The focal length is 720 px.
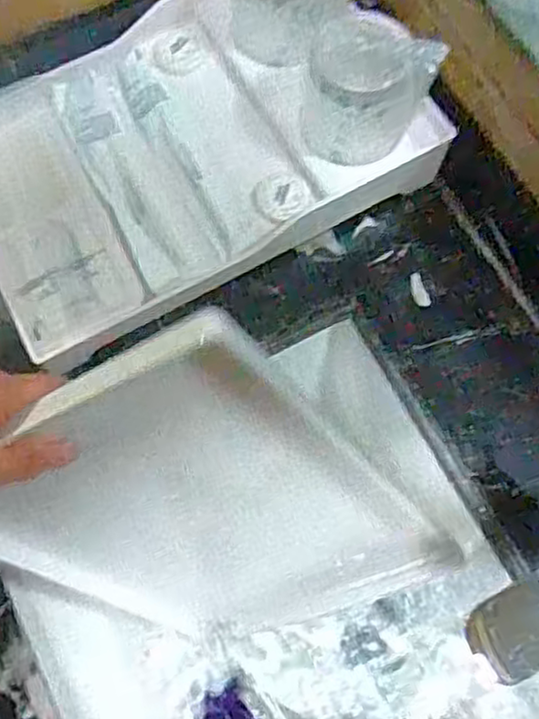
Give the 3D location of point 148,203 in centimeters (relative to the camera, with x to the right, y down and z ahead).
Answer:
(-8.9, -11.5, 52.1)

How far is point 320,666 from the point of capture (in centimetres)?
55.3

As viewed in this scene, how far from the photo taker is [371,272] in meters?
0.53

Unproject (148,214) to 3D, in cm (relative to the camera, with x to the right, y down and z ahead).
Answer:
(-8.8, -10.6, 51.9)

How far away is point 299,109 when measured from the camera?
0.51 meters

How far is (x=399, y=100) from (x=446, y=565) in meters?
0.32

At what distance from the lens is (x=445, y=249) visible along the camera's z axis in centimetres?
52.8

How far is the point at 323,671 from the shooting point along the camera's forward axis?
0.55 metres

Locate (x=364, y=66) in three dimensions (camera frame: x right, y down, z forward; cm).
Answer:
(6.0, -18.5, 45.0)

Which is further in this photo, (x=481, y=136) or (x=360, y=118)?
(x=481, y=136)

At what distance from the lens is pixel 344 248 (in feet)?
1.75

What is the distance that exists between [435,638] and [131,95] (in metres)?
0.47

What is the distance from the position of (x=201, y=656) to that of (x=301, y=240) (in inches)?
12.62

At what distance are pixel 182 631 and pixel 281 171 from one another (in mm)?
351

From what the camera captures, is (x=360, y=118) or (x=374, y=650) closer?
(x=360, y=118)

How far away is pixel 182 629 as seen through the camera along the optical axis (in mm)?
544

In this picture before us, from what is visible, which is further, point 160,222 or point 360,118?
point 160,222

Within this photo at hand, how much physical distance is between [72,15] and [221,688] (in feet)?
1.69

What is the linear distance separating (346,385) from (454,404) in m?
0.08

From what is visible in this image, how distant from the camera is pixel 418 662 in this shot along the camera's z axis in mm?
534

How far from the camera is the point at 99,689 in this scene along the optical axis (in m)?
0.51
